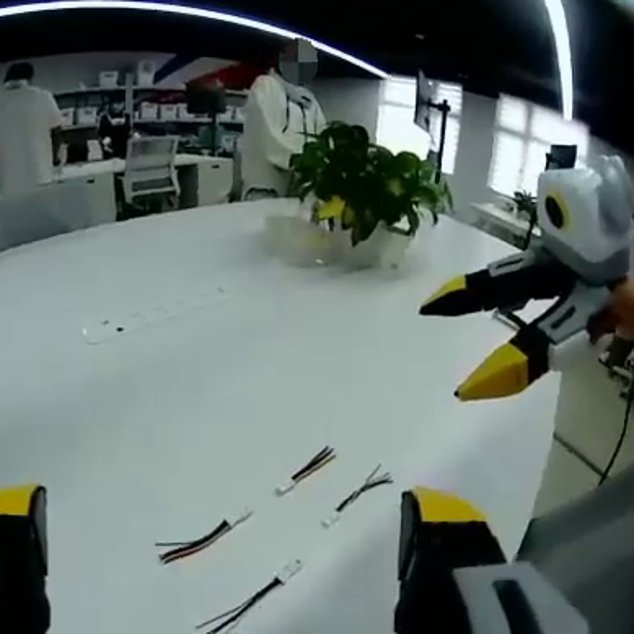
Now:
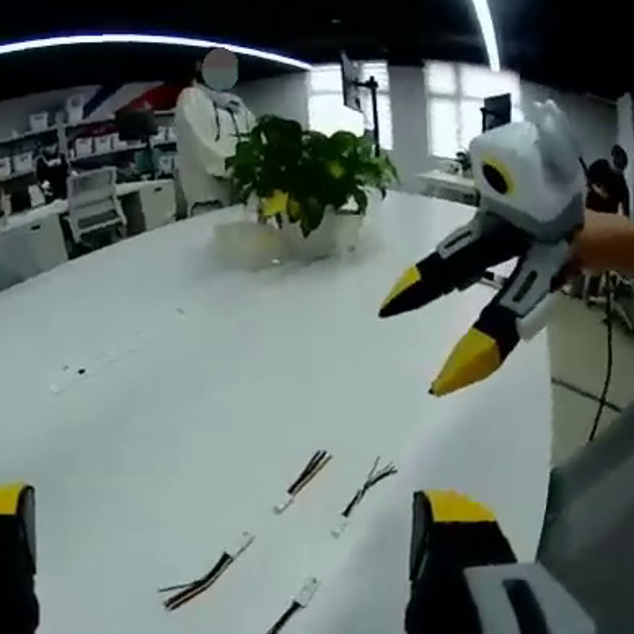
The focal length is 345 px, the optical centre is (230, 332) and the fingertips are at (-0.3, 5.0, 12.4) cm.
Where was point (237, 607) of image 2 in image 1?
[224, 571]
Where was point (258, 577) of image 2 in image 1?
[249, 549]
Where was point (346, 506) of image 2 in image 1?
[340, 502]
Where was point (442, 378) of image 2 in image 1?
[469, 383]
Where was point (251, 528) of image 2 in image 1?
[251, 503]
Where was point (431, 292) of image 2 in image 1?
[472, 304]
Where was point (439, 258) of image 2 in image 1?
[487, 275]
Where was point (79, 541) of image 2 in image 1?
[88, 488]
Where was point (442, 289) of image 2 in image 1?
[483, 305]
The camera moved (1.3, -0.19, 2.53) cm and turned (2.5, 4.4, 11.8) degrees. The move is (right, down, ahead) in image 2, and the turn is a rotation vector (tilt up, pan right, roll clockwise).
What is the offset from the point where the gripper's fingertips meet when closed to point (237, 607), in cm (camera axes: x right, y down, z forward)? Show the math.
In image 1: (224, 571)
Lens distortion: too large to triangulate
Estimated depth ≈ 19.9 cm
Right of the camera ≈ 0.5 cm
Down from the camera ≈ 20.7 cm
Offset = (right, down, depth) - fingertips = (0.5, 20.7, 19.9) - (-0.3, 5.0, 12.4) = (0.8, 15.7, 7.5) cm
Between the fingers? no
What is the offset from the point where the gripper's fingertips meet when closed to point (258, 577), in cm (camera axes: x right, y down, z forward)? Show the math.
In image 1: (249, 549)
Lens distortion: too large to triangulate
Estimated depth ≈ 21.9 cm
Right of the camera ≈ 2.2 cm
Down from the camera ≈ 19.1 cm
Offset = (right, down, depth) - fingertips = (2.2, 19.1, 21.9) - (-0.3, 5.0, 12.4) = (2.5, 14.1, 9.5) cm
Between the fingers? no
